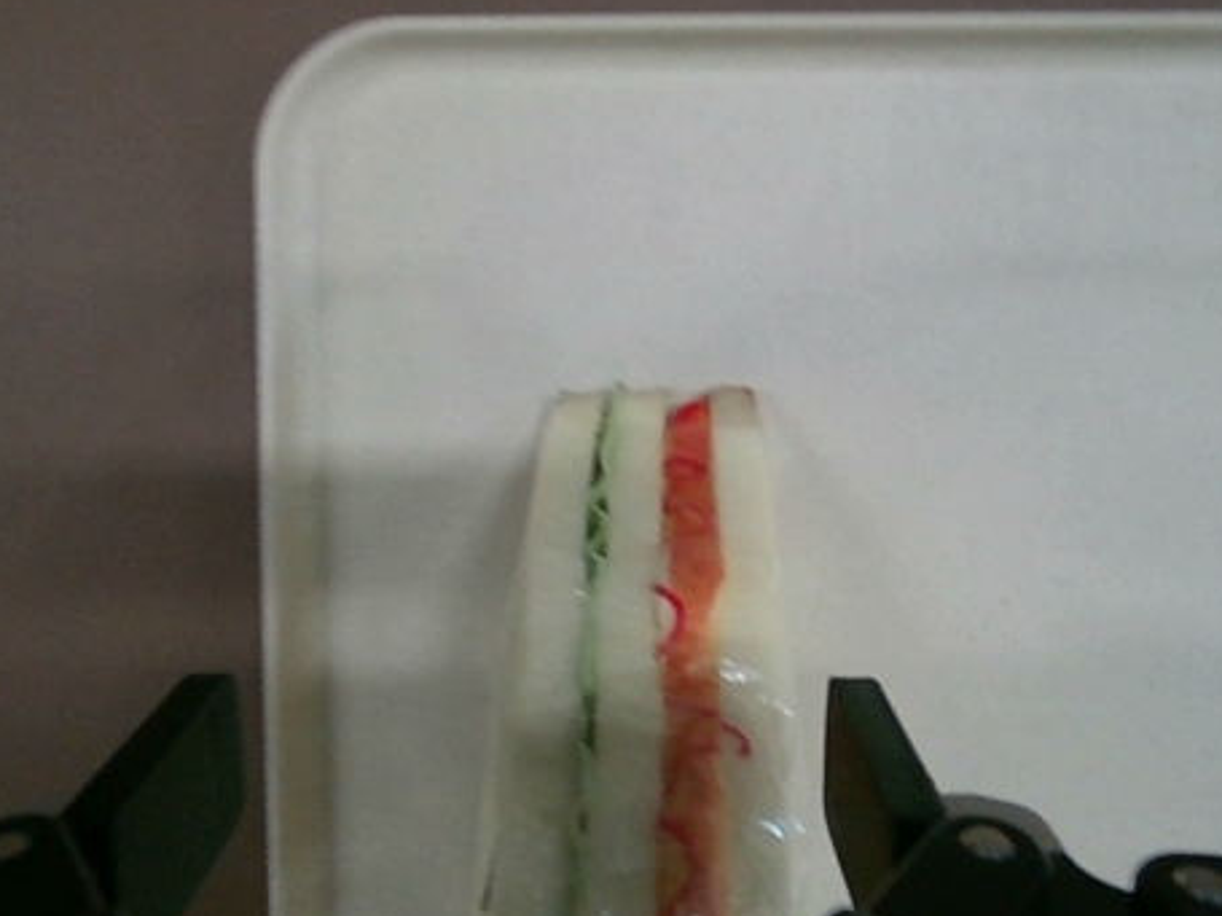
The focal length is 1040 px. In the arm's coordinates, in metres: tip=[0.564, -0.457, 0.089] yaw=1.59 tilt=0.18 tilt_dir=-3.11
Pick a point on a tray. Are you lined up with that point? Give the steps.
Tray: pixel (1091, 299)
Spot straight below the gripper: (554, 648)
Gap right in the picture ≈ 0.126 m
Gap up in the picture ≈ 0.068 m
Picture right, in the arm's axes = (cos(yaw), sin(yaw)) = (cos(1.59), sin(1.59)) = (-0.019, 1.000)
Picture up, in the arm's axes = (-sin(yaw), cos(yaw)) = (-1.000, -0.019)
Move = gap right * picture right + gap up * picture up = 0.126 * (-0.019, 1.000) + 0.068 * (-1.000, -0.019) = (-0.070, 0.125) m
Target = tip + move = (0.564, -0.457) + (-0.070, 0.125) = (0.494, -0.332) m
Distance to move = sqrt((-0.070)^2 + 0.125^2) = 0.143 m
Lined up (within 0.02 m)? 0.143 >= 0.02, so no
